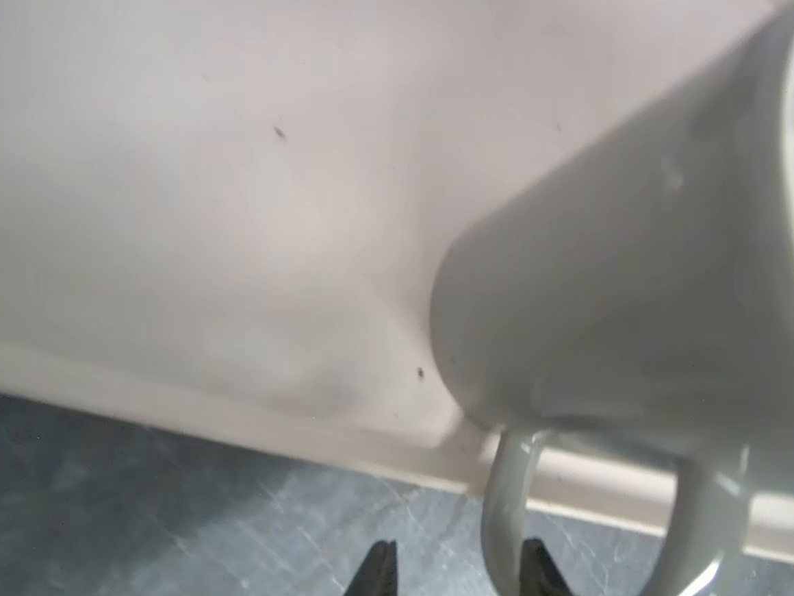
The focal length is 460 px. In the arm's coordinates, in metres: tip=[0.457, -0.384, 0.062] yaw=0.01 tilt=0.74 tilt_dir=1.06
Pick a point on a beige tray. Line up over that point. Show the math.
Beige tray: at (174, 108)
Going straight down, the gripper lands at: (382, 500)
Error right in the image: about -0.064 m
Error up in the image: about 0.106 m
Image right, in the arm's axes = (cos(yaw), sin(yaw)) = (cos(0.01), sin(0.01)) = (1.000, 0.010)
Image up, in the arm's axes = (-sin(yaw), cos(yaw)) = (-0.010, 1.000)
Move = error right * image right + error up * image up = -0.064 * (1.000, 0.010) + 0.106 * (-0.010, 1.000) = (-0.065, 0.105) m
Target = tip + move = (0.457, -0.384) + (-0.065, 0.105) = (0.392, -0.279) m
Length of the move = sqrt((-0.065)^2 + 0.105^2) = 0.123 m
Lined up before moving (within 0.02 m)? 0.123 >= 0.02, so no
